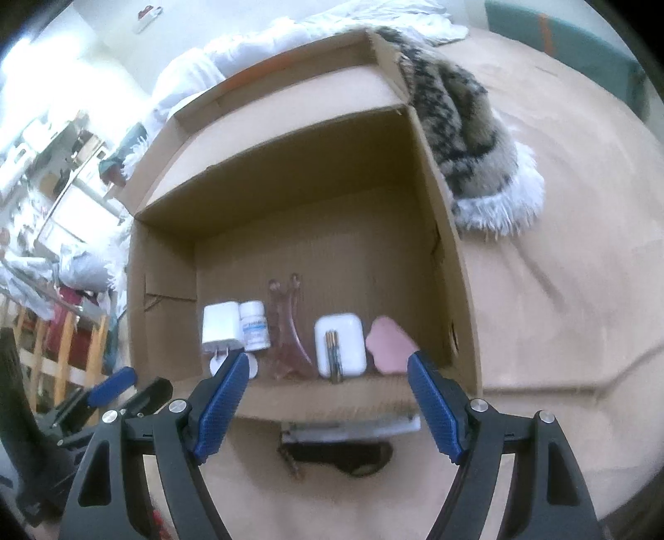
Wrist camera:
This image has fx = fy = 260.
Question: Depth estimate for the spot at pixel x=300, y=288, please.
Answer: About 10 inches.

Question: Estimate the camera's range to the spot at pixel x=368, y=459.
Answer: The spot at pixel x=368, y=459 sits about 7 inches away.

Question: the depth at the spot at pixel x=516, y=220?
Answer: Roughly 8 inches.

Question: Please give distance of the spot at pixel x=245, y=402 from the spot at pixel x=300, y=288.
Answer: roughly 5 inches

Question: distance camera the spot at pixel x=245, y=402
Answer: The depth is 7 inches.

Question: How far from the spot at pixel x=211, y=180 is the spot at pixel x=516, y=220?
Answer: That's roughly 11 inches.

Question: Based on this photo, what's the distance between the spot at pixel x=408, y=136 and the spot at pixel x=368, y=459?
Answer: I'd say 10 inches.

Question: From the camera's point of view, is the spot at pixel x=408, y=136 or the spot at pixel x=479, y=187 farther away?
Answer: The spot at pixel x=479, y=187 is farther.

